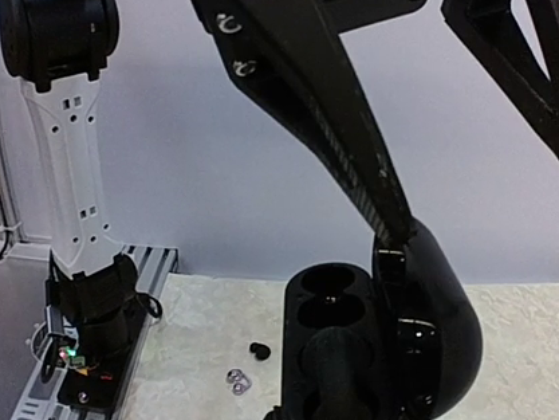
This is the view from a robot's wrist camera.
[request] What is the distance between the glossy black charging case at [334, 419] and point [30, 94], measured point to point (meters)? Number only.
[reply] 0.355
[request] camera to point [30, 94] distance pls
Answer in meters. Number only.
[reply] 0.329
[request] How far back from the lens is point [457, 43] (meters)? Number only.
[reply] 0.544
